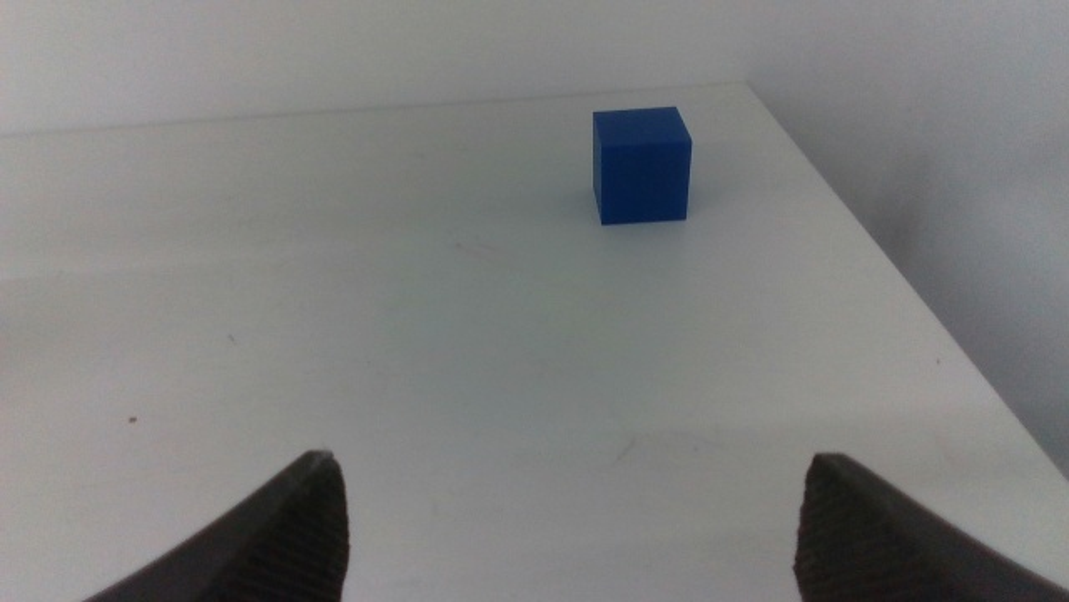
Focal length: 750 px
To fit around the blue cube at (640, 134), the fingers should spread 2.1 in.
The blue cube at (640, 134) appears at a camera distance of 16.9 in.
